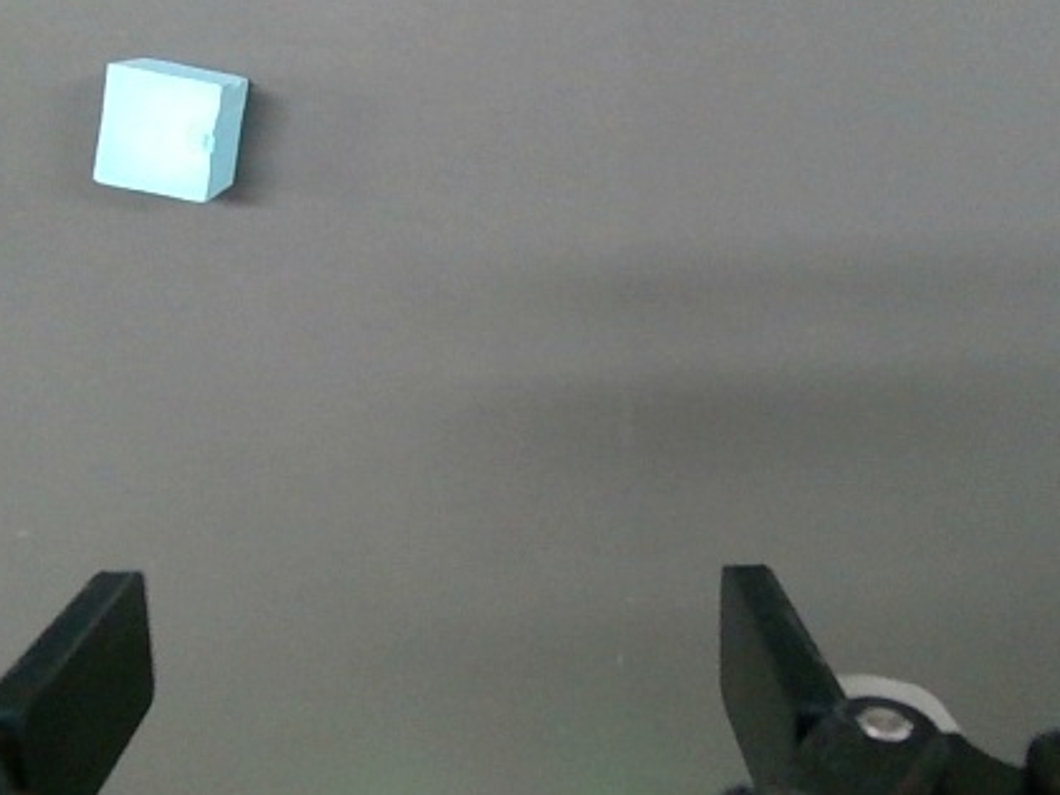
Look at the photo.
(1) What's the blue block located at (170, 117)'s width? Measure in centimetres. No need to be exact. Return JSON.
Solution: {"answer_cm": 7}
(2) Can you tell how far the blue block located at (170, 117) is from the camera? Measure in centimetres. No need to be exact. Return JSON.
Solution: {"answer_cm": 49}
